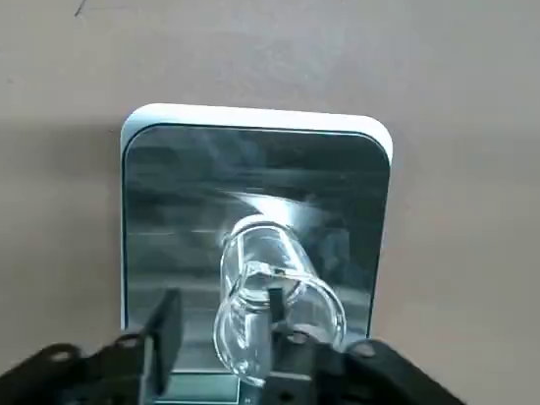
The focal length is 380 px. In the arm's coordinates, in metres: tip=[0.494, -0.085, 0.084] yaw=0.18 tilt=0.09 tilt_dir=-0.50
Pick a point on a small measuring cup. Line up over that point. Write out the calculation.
Small measuring cup: pixel (248, 319)
Spot straight below the gripper: (226, 300)
Error right in the image ≈ 0.009 m
Error up in the image ≈ -0.005 m
Image right, in the arm's axes = (cos(yaw), sin(yaw)) = (cos(0.18), sin(0.18)) = (0.984, 0.179)
Image up, in the arm's axes = (-sin(yaw), cos(yaw)) = (-0.179, 0.984)
Move = error right × image right + error up × image up = 0.009 × (0.984, 0.179) + (-0.005) × (-0.179, 0.984) = (0.010, -0.003) m
New position = tip + move = (0.494, -0.085) + (0.010, -0.003) = (0.504, -0.088) m
Length of the move = √(0.010² + (-0.003)²) = 0.010 m
Lined up to begin with (within 0.02 m)? 0.010 < 0.02, so yes
